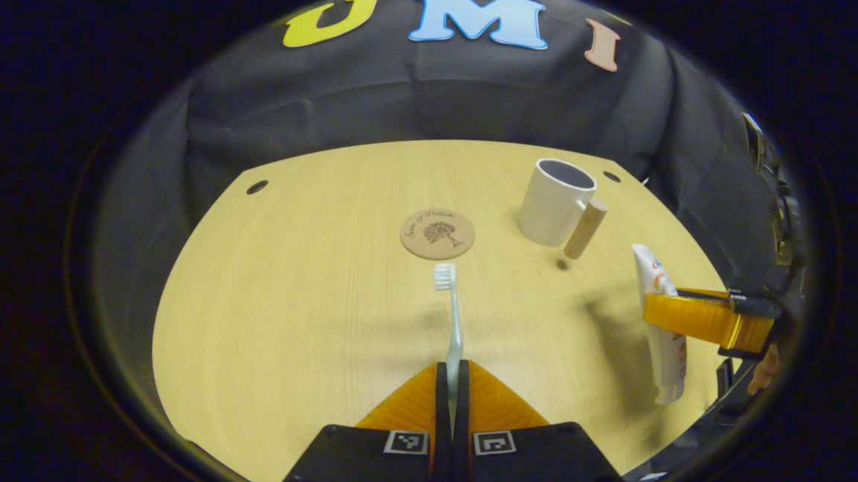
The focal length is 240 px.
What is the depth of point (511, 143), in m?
0.595
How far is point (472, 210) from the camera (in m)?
0.366
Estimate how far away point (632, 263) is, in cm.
30.9
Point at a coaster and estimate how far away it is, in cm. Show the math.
Location: (437, 232)
Endpoints: (400, 233), (474, 233)
Size in the image = 474 - 400 = 74 px
Actual size ~ 10.2 cm
Depth = focal length * actual size / size in the image = 240 * 10.2 / 74 = 33.1 cm
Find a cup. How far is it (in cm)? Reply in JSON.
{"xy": [556, 202], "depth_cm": 25.9}
